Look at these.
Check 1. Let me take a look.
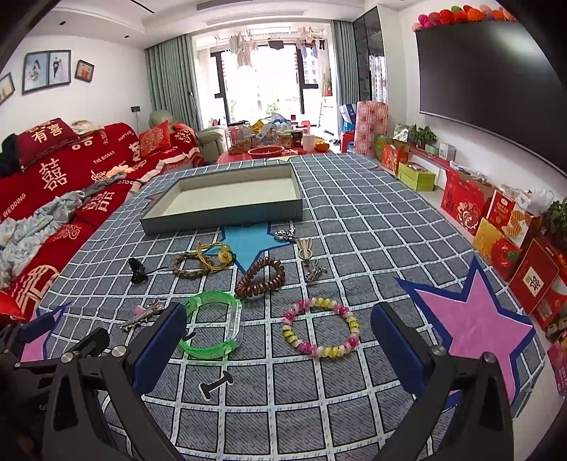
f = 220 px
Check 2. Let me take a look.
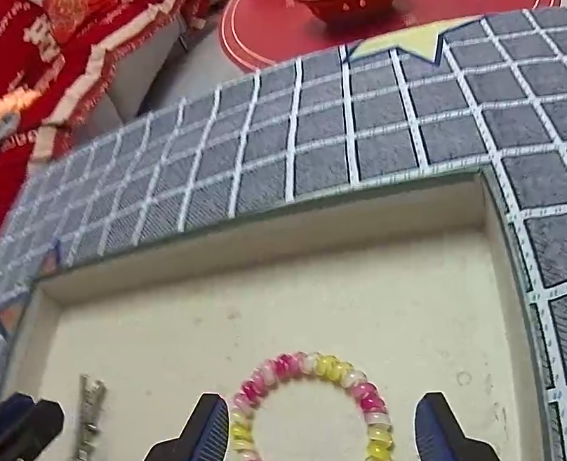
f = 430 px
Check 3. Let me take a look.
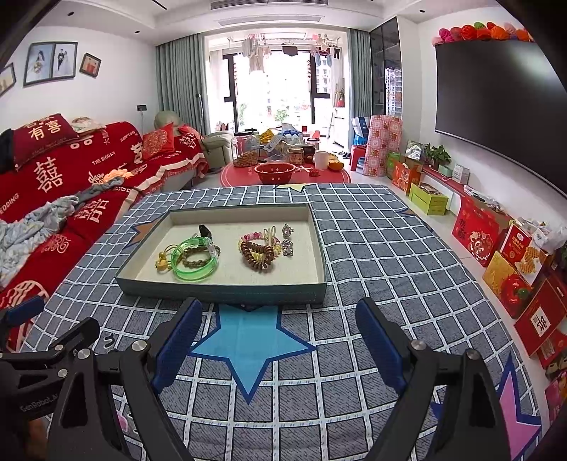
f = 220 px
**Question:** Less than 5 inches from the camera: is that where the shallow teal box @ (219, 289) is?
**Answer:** no

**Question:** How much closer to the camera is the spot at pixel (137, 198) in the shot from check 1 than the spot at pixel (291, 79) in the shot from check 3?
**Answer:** 121.0 inches

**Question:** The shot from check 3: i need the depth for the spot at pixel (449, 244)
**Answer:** around 49.1 inches

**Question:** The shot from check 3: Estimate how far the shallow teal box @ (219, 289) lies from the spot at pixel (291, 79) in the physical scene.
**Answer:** around 190.9 inches

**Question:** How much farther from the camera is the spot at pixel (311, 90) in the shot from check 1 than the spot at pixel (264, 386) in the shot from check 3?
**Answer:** 149.2 inches

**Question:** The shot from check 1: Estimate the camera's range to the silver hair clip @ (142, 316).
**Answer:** around 8.0 inches

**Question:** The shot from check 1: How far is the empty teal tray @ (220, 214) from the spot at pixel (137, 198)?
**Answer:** around 15.5 inches

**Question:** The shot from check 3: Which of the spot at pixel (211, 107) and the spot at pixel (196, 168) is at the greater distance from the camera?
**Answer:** the spot at pixel (211, 107)

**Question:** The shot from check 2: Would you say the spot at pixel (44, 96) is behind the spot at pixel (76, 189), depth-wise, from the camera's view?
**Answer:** yes

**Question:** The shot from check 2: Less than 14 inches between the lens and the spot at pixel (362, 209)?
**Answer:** yes

